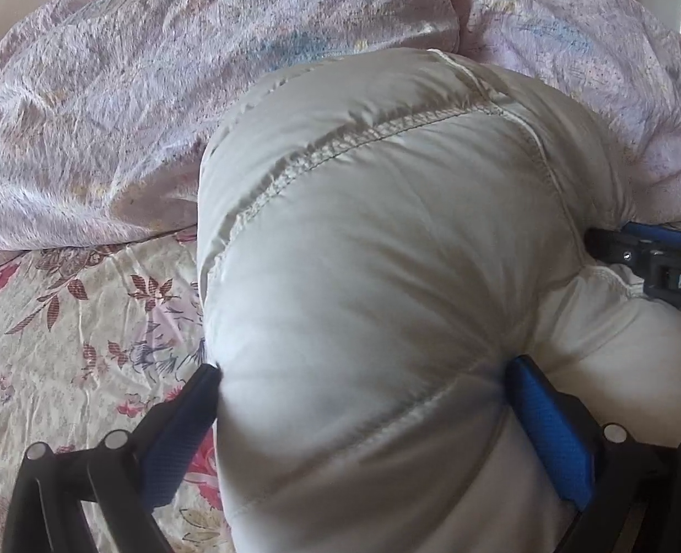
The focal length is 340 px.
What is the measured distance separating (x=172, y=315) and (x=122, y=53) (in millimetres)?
253

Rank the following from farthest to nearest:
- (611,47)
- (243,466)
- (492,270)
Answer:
1. (611,47)
2. (492,270)
3. (243,466)

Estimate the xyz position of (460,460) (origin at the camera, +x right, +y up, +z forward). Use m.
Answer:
(0.034, -0.054, 0.083)

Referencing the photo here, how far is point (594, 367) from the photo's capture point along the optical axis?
96 millimetres

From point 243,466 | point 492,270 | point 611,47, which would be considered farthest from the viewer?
point 611,47

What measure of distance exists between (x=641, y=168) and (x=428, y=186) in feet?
1.196

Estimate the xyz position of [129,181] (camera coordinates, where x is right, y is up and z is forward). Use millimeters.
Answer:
(-172, 76, 228)

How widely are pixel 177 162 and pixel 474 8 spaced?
1.004 feet

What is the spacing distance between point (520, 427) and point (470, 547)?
45 millimetres

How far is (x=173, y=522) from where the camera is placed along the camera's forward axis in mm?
117

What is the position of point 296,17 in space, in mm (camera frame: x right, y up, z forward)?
(-40, 208, 213)

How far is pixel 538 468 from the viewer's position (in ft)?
0.248

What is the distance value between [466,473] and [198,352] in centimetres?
16.6

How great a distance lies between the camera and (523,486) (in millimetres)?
73

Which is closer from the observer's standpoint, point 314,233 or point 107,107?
point 314,233

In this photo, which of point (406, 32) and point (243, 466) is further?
point (406, 32)

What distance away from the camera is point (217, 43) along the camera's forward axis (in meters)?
0.221

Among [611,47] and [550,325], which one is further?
[611,47]

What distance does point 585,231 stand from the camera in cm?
16.1

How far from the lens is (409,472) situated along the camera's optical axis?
7.7 cm

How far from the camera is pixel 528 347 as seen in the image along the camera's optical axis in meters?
0.109

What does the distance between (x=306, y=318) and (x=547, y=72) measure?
333 mm

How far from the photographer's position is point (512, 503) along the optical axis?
70 mm
